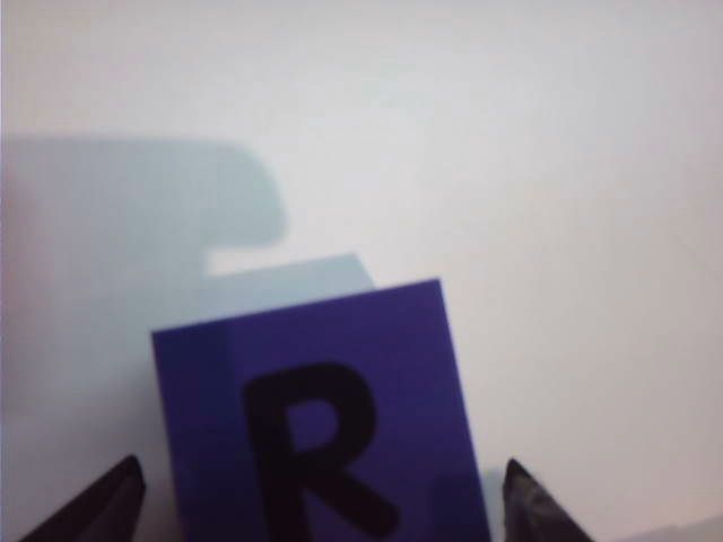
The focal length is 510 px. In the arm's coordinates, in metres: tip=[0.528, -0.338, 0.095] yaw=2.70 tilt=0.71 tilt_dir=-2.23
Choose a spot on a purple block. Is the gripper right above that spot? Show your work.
Purple block: at (318, 420)
Spot straight below the gripper: (321, 477)
Error right in the image: about -0.002 m
Error up in the image: about 0.011 m
Image right, in the arm's axes = (cos(yaw), sin(yaw)) = (cos(2.70), sin(2.70)) = (-0.904, 0.427)
Image up, in the arm's axes = (-sin(yaw), cos(yaw)) = (-0.427, -0.904)
Move = error right * image right + error up * image up = -0.002 * (-0.904, 0.427) + 0.011 * (-0.427, -0.904) = (-0.003, -0.011) m
Goal = tip + move = (0.528, -0.338) + (-0.003, -0.011) = (0.525, -0.349) m
Length of the move = sqrt((-0.003)^2 + (-0.011)^2) = 0.011 m
Lined up (within 0.02 m)? 0.011 < 0.02, so yes
